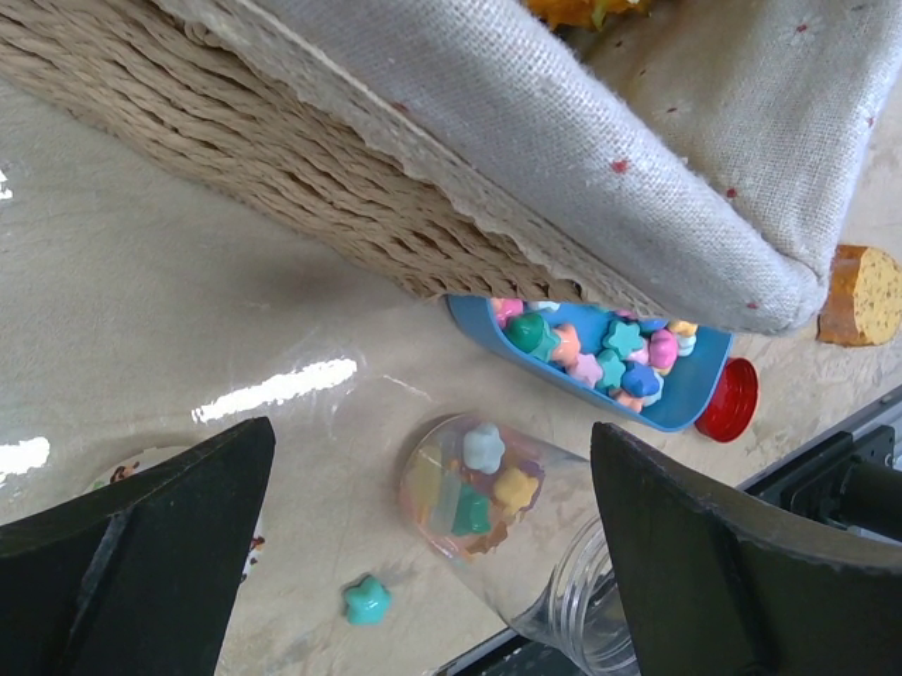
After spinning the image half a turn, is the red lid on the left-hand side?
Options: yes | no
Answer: yes
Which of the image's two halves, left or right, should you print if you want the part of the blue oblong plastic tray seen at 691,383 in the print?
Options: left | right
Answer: right
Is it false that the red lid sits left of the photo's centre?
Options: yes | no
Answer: yes
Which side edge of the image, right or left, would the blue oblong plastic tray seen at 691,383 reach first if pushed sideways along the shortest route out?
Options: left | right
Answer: right
